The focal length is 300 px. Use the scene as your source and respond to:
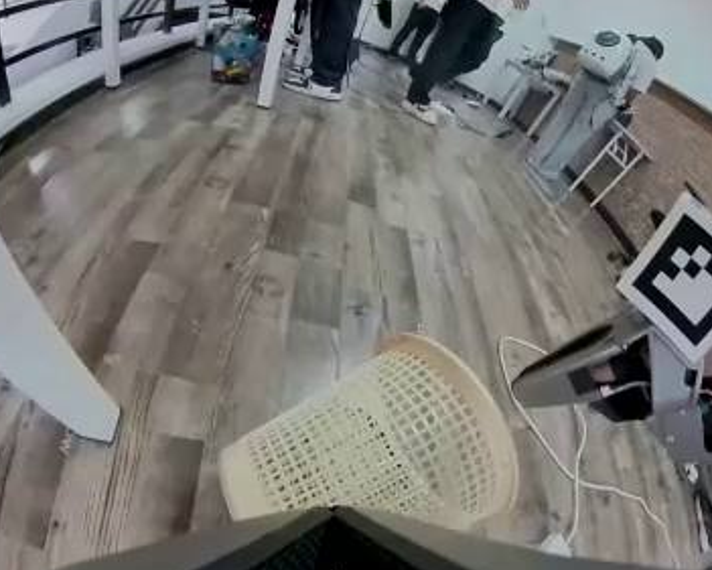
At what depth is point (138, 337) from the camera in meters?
0.441

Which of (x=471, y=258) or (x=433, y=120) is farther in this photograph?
(x=433, y=120)

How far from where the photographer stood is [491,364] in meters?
0.707

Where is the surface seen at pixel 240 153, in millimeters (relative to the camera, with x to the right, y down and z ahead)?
(-356, -432, 931)

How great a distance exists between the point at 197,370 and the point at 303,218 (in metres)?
0.490

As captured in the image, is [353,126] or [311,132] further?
[353,126]

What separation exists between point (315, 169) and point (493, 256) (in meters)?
0.679

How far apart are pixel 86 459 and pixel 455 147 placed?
2.129 meters

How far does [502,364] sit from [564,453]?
0.285 metres

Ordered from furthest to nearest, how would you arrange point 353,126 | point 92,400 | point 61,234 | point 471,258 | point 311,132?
point 353,126
point 311,132
point 471,258
point 61,234
point 92,400

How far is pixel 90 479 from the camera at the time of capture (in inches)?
10.73

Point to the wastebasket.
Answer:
[382, 441]

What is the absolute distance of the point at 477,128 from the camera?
2582 mm

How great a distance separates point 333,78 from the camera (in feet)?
4.999

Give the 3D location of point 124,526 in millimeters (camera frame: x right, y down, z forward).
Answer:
(-311, 305, 253)

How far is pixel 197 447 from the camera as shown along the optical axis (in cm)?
36.5

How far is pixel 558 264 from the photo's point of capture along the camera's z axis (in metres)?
1.319

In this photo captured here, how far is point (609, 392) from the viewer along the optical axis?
0.172 m
